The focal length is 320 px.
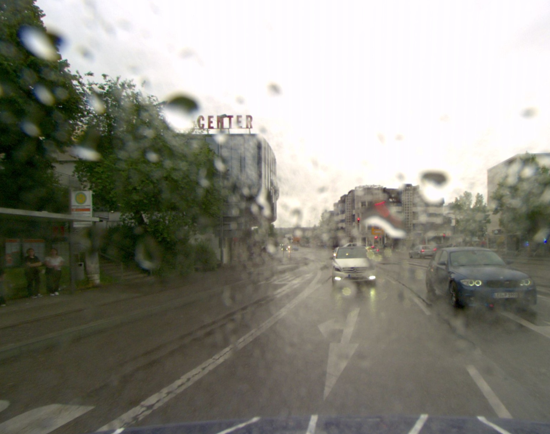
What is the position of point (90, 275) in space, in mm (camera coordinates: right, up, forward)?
(-6720, -2244, 12888)

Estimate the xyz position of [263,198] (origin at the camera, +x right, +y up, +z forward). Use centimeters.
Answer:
(-78, 155, 3084)

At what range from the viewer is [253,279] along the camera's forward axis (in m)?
15.8

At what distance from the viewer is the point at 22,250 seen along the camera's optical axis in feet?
35.5

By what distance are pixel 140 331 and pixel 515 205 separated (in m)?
40.7

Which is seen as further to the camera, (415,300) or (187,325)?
(415,300)

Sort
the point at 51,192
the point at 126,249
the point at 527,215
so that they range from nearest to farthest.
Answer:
the point at 126,249, the point at 51,192, the point at 527,215

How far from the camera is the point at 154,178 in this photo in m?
15.7

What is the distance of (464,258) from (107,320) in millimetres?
9219

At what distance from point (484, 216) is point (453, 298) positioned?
150 feet

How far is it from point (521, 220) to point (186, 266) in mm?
32890

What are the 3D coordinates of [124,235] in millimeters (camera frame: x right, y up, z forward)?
(-7521, -1055, 17720)

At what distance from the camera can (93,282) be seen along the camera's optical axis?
42.5 feet

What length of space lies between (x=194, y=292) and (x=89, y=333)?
18.0ft

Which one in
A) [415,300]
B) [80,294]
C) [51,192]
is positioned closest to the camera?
[415,300]

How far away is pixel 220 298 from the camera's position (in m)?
11.2

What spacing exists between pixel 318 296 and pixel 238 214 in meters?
18.1

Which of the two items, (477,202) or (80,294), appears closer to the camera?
(80,294)

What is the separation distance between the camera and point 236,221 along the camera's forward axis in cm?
2782

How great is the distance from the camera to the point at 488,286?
6.82 metres

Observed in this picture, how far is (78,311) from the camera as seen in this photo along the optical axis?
30.3 ft

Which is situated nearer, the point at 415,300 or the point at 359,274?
the point at 415,300

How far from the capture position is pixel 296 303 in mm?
9413
